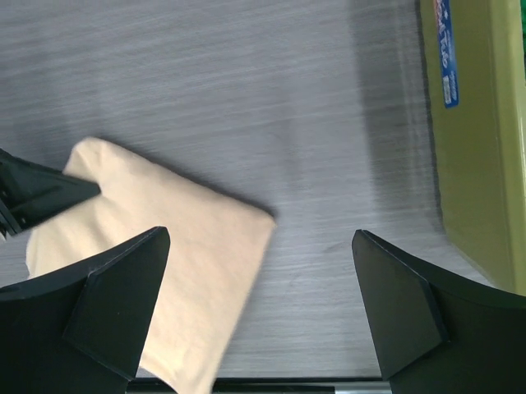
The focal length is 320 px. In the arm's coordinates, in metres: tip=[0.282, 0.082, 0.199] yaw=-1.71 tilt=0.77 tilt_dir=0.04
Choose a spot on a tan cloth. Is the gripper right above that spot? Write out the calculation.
Tan cloth: pixel (219, 235)
Spot straight below the gripper: (291, 193)
Gap right in the image ≈ -0.068 m
Gap up in the image ≈ -0.042 m
Image right, in the arm's axes = (cos(yaw), sin(yaw)) = (cos(-1.71), sin(-1.71)) = (-0.139, -0.990)
Image up, in the arm's axes = (-sin(yaw), cos(yaw)) = (0.990, -0.139)
Move = gap right · image right + gap up · image up = -0.068 · (-0.139, -0.990) + (-0.042) · (0.990, -0.139) = (-0.032, 0.073) m
Goal = tip + move = (0.282, 0.082) + (-0.032, 0.073) = (0.250, 0.155) m
Distance to move = √((-0.032)² + 0.073²) = 0.080 m
Lined up (within 0.02 m)? 0.080 ≥ 0.02, so no
